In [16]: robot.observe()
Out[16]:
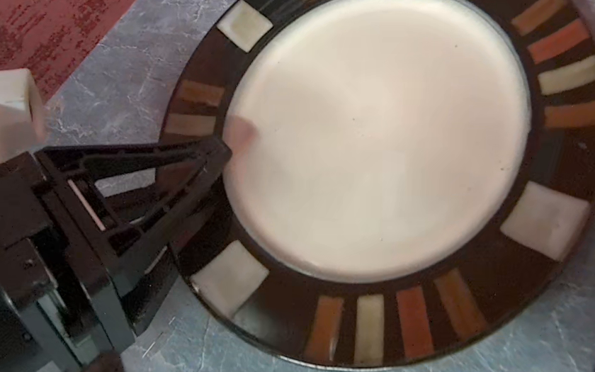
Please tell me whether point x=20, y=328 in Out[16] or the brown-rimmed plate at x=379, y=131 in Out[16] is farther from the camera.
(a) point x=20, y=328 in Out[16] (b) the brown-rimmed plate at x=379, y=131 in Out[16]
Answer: (b)
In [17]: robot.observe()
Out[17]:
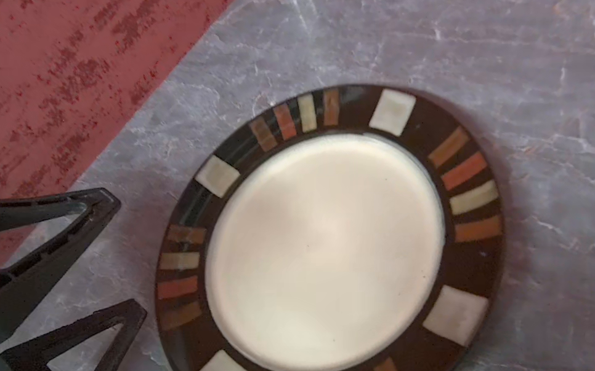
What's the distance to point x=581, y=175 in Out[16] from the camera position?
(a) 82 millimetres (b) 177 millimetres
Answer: (b)
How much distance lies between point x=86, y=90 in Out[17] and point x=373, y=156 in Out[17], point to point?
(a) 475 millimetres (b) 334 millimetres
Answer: (b)
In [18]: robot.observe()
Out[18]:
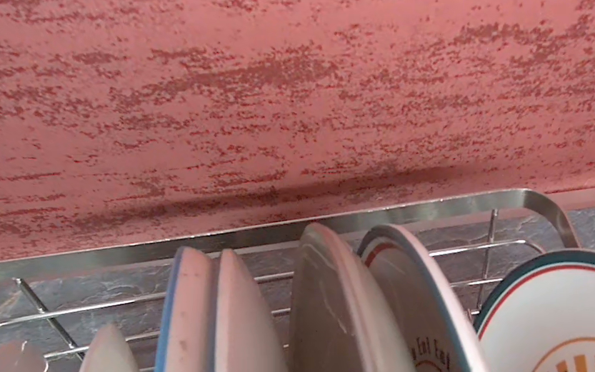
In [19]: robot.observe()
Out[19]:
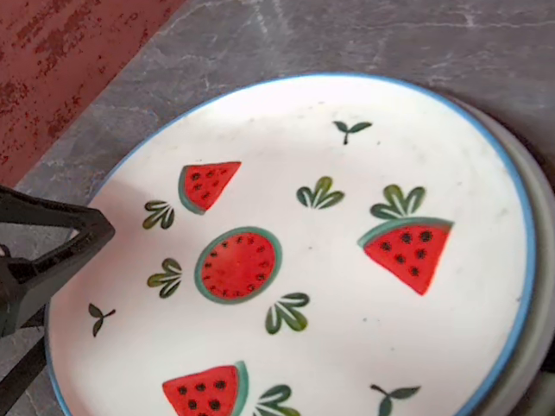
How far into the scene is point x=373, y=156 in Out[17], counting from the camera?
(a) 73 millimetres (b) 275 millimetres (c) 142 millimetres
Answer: (b)
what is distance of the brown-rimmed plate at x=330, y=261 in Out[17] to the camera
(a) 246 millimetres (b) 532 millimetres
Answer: (a)
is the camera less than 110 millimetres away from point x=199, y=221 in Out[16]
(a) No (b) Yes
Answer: (a)
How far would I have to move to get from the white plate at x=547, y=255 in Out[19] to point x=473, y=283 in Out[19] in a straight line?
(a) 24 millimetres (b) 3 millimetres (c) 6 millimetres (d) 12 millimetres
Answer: (a)
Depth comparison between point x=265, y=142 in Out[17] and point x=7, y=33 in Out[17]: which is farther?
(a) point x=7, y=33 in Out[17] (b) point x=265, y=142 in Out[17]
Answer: (a)
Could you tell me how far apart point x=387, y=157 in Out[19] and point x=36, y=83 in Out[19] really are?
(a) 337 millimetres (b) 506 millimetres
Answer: (a)
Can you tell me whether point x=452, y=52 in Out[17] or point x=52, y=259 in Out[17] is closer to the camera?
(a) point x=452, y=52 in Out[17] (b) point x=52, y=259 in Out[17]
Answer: (b)
